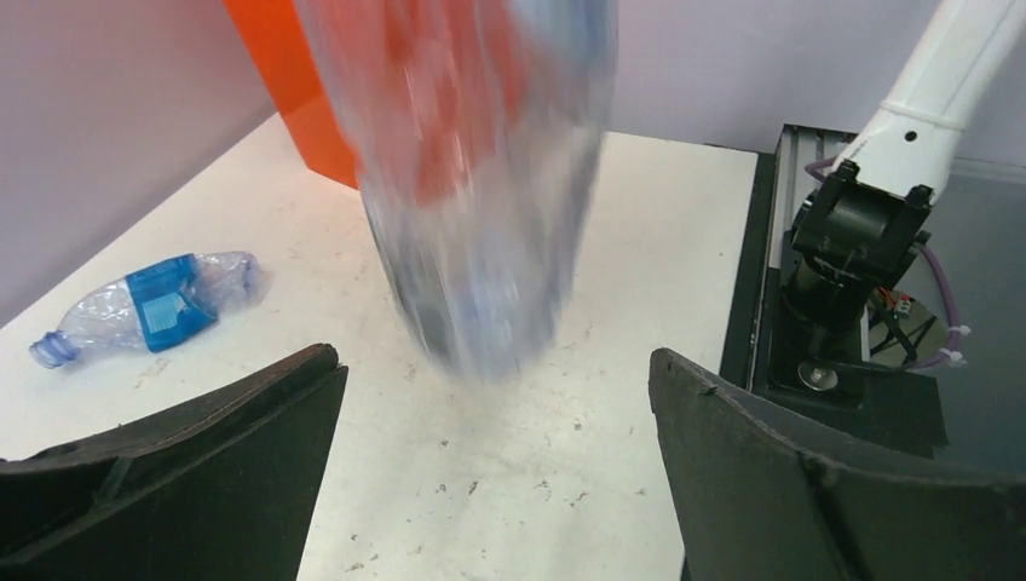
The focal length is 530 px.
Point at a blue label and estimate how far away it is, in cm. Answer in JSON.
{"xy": [176, 317], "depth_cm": 51.0}
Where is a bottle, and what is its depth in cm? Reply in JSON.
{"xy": [144, 314], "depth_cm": 50.8}
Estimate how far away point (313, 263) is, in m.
0.578
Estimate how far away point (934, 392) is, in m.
0.415
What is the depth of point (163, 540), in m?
0.074
